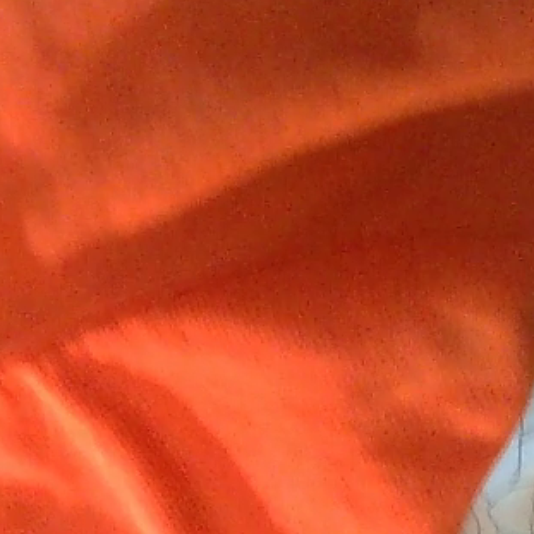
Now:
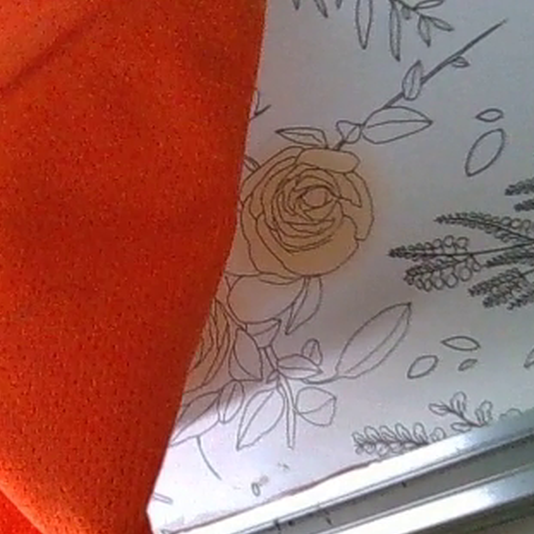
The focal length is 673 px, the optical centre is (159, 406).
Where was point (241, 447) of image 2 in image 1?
out of view
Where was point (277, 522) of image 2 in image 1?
out of view
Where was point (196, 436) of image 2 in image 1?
out of view
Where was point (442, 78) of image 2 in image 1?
out of view
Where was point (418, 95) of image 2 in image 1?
out of view
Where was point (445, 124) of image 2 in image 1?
out of view
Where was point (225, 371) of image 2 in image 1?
out of view
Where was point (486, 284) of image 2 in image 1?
out of view
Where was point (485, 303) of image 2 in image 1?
out of view
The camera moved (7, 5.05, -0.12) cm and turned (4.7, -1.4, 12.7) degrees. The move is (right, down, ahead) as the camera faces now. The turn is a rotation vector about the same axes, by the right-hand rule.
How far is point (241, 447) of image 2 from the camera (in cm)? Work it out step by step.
In image 1: out of view, so can't triangulate
Depth: about 15.9 cm
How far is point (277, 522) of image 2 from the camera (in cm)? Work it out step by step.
In image 1: out of view, so can't triangulate
Depth: about 16.4 cm
